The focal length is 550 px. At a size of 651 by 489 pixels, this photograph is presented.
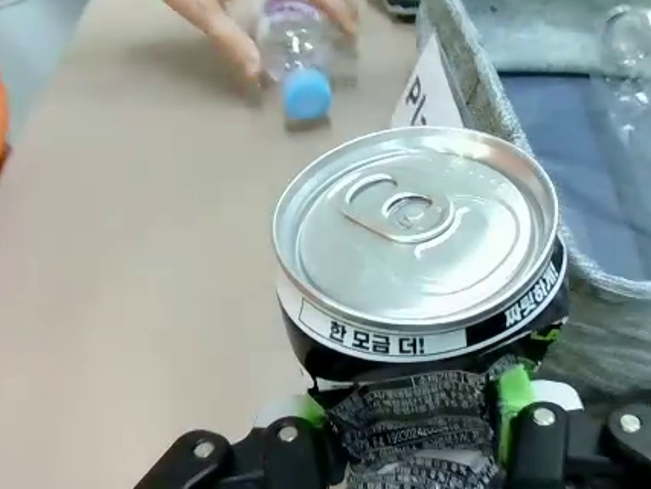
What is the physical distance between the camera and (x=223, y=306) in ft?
0.97

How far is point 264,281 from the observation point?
302mm

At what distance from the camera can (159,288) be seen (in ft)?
1.00

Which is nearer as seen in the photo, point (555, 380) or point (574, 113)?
point (555, 380)

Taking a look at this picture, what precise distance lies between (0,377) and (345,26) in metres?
0.32

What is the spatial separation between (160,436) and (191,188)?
0.532 feet

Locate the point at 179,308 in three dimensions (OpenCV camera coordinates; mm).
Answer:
(-80, 36, 296)

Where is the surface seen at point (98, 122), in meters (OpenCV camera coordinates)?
(-0.177, -0.094, 0.399)

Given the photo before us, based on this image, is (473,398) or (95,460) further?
(95,460)

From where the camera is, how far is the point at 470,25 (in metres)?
0.25

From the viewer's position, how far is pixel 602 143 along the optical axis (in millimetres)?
332

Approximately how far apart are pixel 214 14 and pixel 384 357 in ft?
1.05

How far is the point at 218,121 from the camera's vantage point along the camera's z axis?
38.5cm

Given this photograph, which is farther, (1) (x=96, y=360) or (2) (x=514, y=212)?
(1) (x=96, y=360)

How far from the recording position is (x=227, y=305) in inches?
11.61

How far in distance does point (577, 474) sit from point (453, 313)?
0.136 feet

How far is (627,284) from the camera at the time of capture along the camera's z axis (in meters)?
0.15
